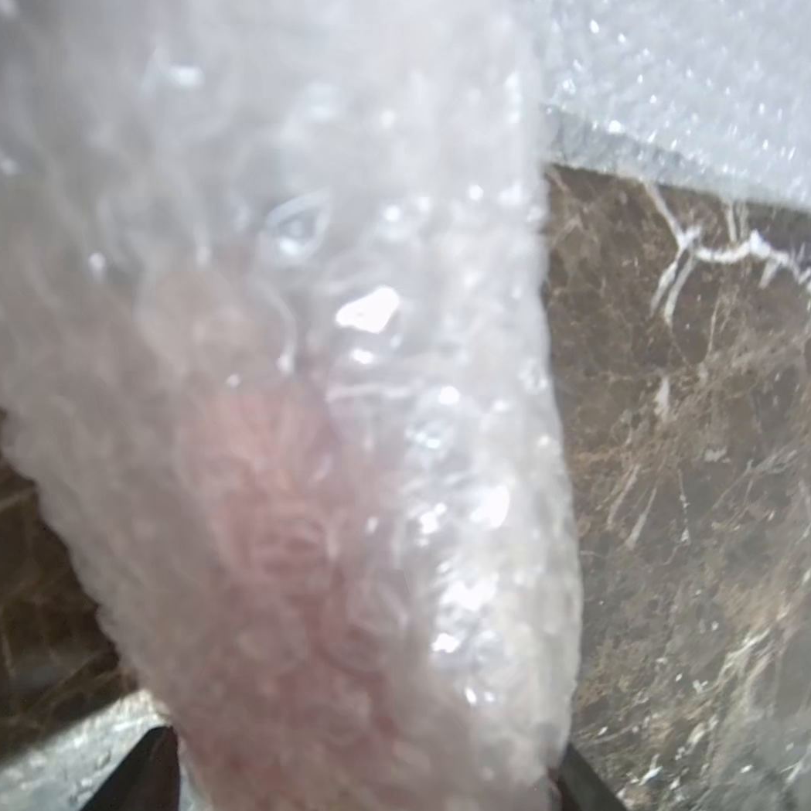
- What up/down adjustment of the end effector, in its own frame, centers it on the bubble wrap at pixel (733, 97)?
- Shift 11.0 centimeters up.
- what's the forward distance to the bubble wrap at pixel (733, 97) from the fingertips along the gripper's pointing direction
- Still 13.1 centimeters.
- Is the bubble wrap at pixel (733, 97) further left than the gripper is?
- no
